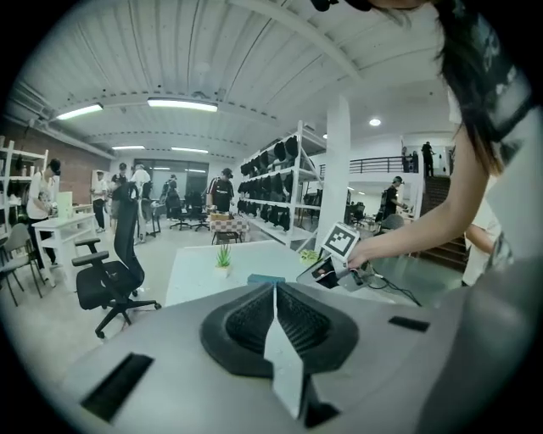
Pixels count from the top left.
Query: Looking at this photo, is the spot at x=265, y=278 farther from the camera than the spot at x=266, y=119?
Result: nope
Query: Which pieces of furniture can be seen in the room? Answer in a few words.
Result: Tables, chairs and shelves
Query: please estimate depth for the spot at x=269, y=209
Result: 1.78 meters
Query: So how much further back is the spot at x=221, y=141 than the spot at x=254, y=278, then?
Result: 3.33 meters
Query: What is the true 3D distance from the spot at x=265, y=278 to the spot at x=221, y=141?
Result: 4.63 meters
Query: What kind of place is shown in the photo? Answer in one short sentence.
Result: It is a large indoor workspace with several people in it.
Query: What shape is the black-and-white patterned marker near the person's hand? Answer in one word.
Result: Square
